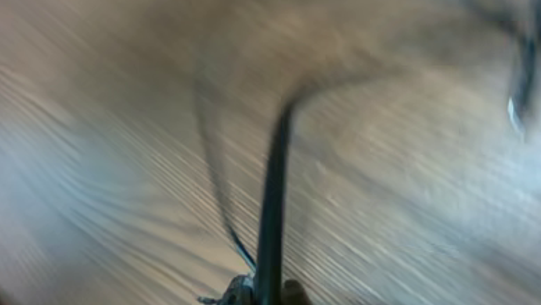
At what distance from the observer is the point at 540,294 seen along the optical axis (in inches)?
8.03

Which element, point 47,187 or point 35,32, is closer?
point 47,187

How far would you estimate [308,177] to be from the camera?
0.276 meters

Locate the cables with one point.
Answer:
(274,208)

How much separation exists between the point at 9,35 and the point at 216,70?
318 millimetres

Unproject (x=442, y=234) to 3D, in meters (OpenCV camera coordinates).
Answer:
(0.088, 0.042, 0.230)

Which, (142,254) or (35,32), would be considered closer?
(142,254)

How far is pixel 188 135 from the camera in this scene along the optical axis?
0.334 m

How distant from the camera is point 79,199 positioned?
39.7cm

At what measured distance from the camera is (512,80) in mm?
220

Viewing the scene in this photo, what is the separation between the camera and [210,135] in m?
0.322

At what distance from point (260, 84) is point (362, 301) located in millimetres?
150

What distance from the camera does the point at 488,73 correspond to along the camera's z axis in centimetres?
22.6

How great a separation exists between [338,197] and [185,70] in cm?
15.9

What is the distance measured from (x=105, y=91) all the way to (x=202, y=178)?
0.462ft

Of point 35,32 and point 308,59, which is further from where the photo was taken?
point 35,32

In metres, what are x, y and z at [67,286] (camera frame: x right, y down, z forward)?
(-0.174, 0.114, 0.392)

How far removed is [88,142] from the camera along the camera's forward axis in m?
0.400
